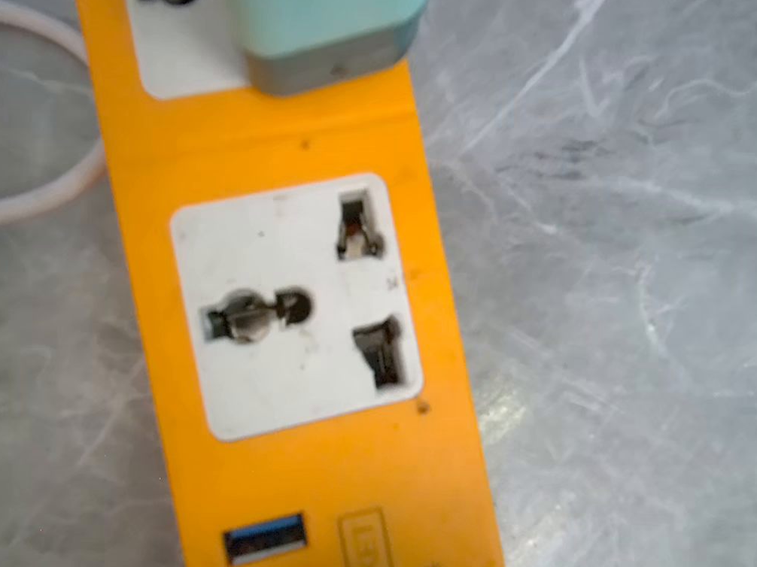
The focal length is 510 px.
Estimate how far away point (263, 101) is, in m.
0.08
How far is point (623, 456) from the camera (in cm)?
11.4
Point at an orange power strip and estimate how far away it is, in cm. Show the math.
Position in the image: (320, 474)
Endpoints: (151, 381), (456, 322)
Span in the image = sqrt((456 - 151)^2 + (381 - 322)^2) = 311 px
Physical span ≈ 4.9 cm
Distance = focal length * physical span / span in the image = 510 * 4.9 / 311 = 8.0 cm
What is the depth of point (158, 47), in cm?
7.8
